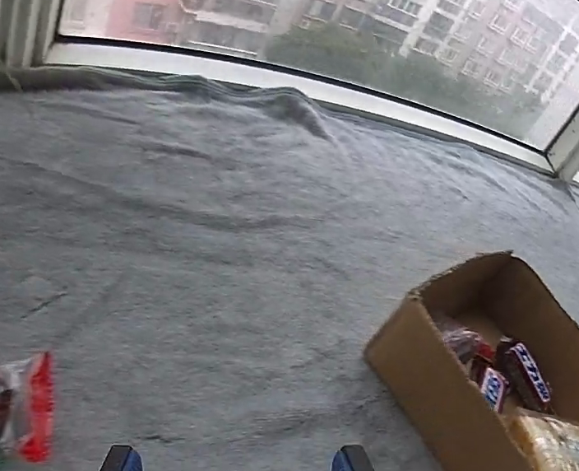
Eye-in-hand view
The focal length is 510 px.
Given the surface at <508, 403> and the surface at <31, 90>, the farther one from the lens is the surface at <31, 90>.
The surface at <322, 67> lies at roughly 24.2 inches from the camera.
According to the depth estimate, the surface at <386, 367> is 12.3 inches from the camera.
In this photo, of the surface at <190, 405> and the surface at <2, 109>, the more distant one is the surface at <2, 109>.
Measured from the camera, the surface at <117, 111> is 17.1 inches away.
